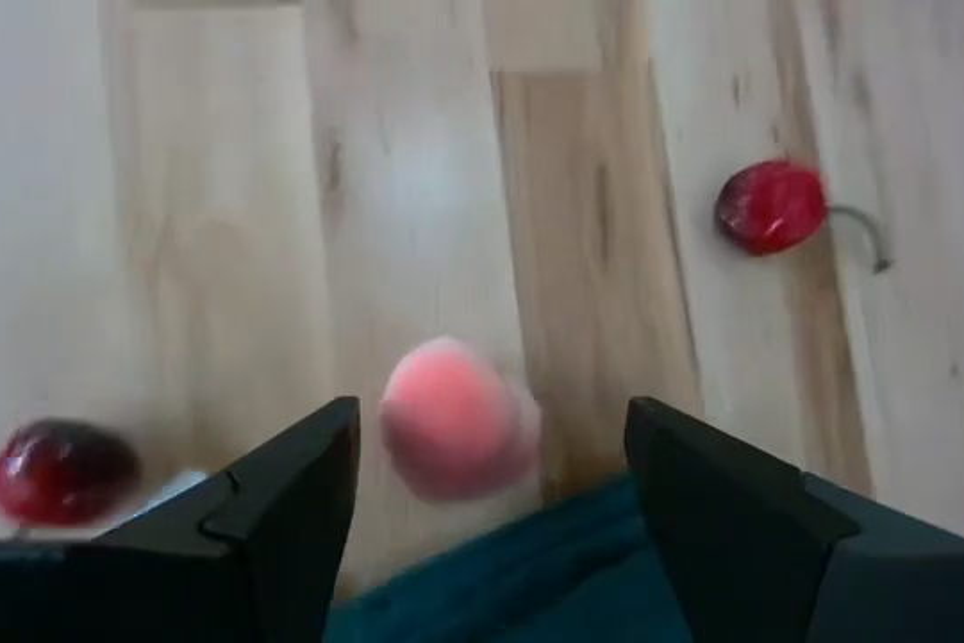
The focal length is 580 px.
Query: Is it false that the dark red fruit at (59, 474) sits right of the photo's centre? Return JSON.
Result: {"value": "yes"}
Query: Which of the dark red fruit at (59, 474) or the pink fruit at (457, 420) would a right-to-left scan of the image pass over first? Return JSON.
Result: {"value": "the pink fruit"}
